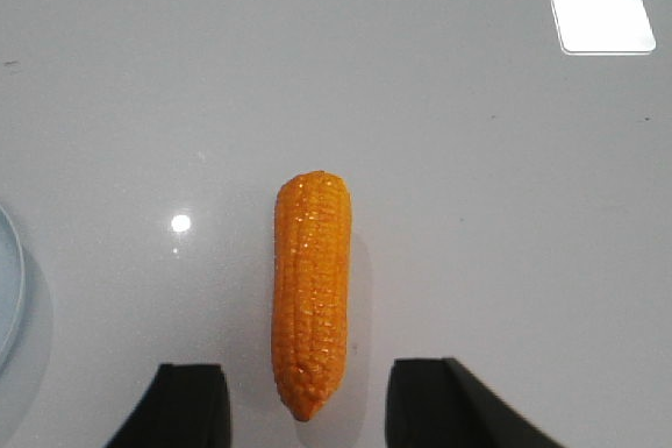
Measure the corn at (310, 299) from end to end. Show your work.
True span ≈ 13.2 cm
Edge pixels: (308, 419), (313, 173)
Span in the image = √((313 − 308)² + (419 − 173)²) = 246 px
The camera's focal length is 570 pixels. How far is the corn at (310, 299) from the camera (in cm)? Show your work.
Distance = focal length × true span / span in the image = 570 × 13.2 / 246 = 30.6 cm
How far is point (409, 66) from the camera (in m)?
0.409
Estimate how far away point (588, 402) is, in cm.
29.7
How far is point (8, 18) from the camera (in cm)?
45.2
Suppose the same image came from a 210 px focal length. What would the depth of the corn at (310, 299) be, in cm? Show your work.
Distance = focal length × true span / span in the image = 210 × 13.2 / 246 = 11.3 cm
